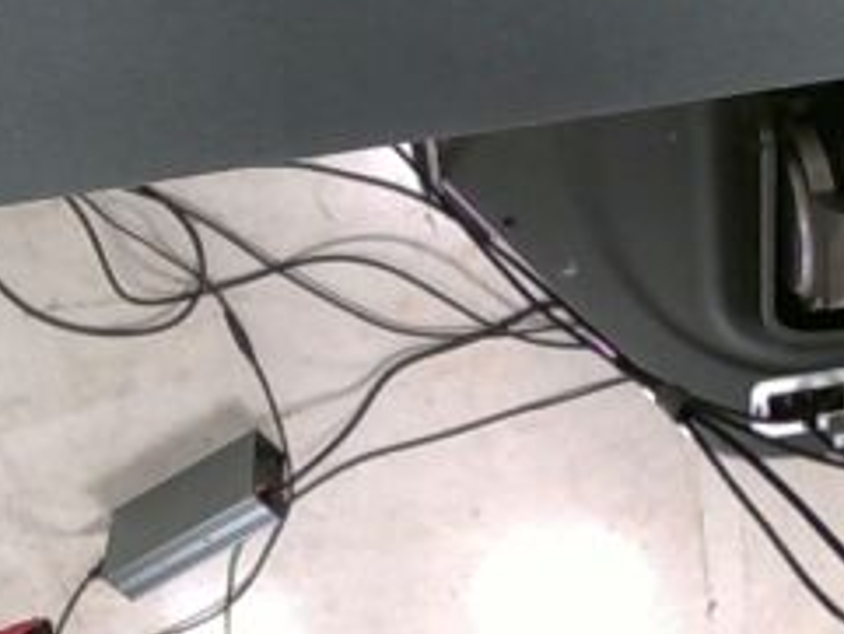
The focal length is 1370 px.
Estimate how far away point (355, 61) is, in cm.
21.6
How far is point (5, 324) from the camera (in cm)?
142.7
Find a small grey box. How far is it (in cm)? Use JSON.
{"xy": [218, 502], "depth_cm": 151.1}
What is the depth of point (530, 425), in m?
1.591
